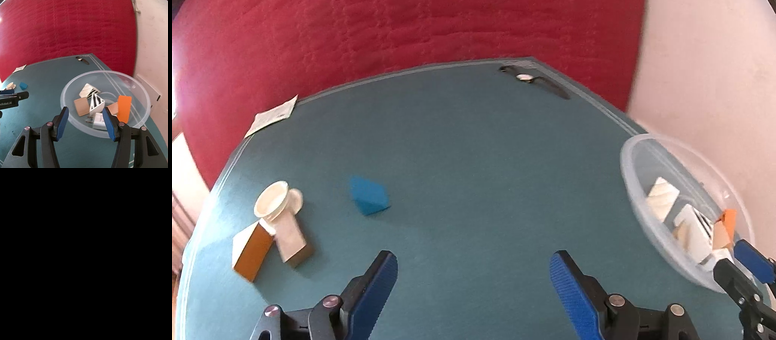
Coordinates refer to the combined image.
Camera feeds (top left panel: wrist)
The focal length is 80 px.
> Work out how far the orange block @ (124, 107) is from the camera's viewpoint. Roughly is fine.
0.15 m
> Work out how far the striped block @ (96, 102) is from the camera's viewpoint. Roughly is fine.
0.16 m
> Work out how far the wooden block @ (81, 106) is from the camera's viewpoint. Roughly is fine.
0.18 m
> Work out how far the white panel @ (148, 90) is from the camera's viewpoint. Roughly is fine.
0.59 m
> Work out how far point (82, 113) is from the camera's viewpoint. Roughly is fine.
0.17 m
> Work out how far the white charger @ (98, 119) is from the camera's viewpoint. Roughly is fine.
0.14 m
